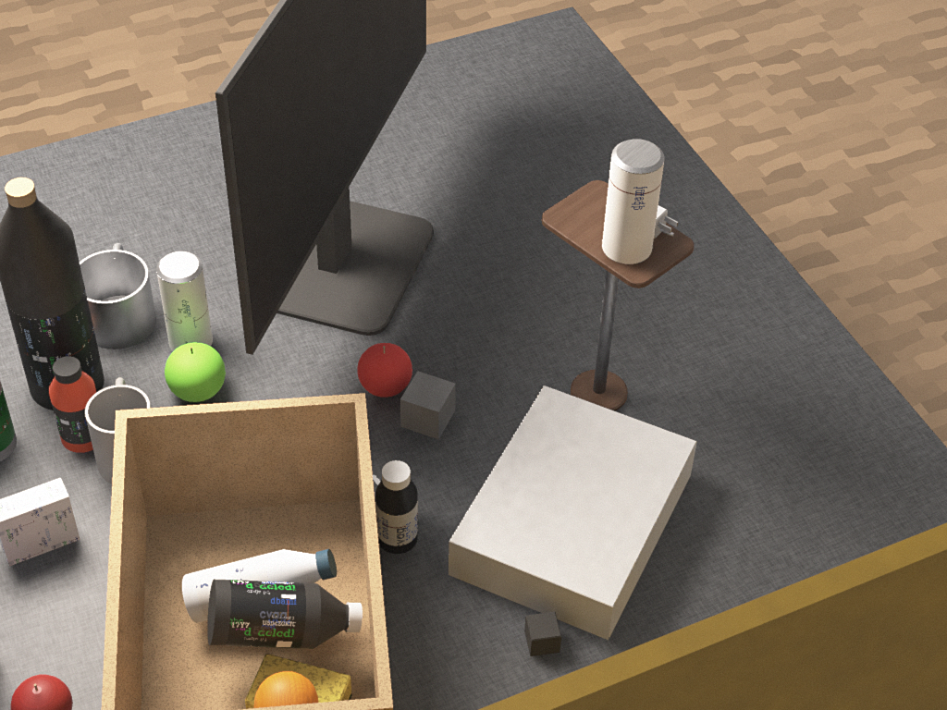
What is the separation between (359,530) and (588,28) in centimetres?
99.2

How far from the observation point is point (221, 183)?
2.211 metres

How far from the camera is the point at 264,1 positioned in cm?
366.4

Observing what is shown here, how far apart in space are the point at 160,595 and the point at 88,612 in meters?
0.077

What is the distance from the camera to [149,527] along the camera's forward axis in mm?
1814

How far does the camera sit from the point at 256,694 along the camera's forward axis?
1.582m

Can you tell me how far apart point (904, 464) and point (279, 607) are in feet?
2.486

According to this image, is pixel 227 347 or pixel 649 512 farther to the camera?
pixel 227 347

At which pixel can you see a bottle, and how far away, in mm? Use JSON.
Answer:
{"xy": [397, 508], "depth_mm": 1741}

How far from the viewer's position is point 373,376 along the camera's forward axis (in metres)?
1.916

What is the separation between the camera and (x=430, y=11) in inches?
143.73

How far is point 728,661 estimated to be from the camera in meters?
1.164

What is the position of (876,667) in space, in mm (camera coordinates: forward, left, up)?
(1287, -316, -245)

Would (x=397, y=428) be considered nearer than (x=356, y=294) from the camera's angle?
Yes

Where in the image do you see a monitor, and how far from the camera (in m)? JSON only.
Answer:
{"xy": [309, 162], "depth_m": 1.842}

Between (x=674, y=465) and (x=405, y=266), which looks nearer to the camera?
(x=674, y=465)

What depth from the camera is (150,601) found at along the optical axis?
174.8 centimetres

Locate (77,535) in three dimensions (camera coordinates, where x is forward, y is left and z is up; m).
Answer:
(1.797, 0.434, -0.198)

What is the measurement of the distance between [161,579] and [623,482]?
51.2 centimetres
